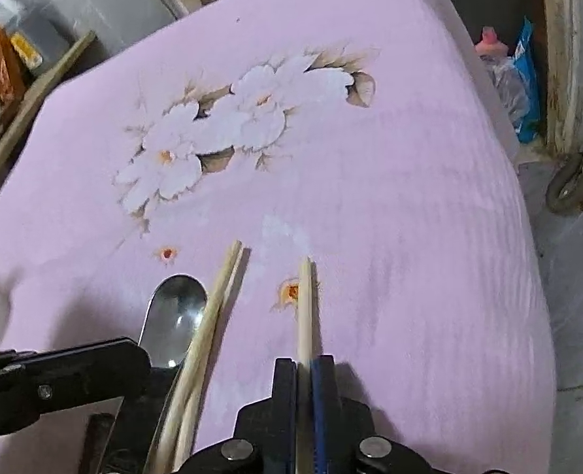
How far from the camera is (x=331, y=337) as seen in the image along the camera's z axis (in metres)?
0.129

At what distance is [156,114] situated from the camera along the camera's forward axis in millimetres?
296

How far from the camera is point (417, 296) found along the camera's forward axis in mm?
126

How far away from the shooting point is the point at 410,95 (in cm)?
18.4

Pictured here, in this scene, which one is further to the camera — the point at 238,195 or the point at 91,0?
the point at 91,0

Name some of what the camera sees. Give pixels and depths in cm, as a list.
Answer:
- shiny metal spoon [172,316]: 16.1 cm
- single pale wooden chopstick [306,303]: 13.7 cm

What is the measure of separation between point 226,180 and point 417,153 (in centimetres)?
9.6

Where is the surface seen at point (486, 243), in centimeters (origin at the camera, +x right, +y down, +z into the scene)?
(6.8, 0.1, 12.9)

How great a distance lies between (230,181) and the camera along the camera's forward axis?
20.2cm

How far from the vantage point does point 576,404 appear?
0.620m

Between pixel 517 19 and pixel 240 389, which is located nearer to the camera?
pixel 240 389

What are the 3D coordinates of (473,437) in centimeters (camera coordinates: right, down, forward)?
(5.2, 5.6, 9.6)

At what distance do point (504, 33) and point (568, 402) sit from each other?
3.346ft

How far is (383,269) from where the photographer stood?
136 millimetres

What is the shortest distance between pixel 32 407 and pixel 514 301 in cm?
15.8

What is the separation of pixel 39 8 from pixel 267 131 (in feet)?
2.739

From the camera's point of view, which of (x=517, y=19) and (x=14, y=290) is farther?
(x=517, y=19)

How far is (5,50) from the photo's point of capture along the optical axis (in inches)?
24.54
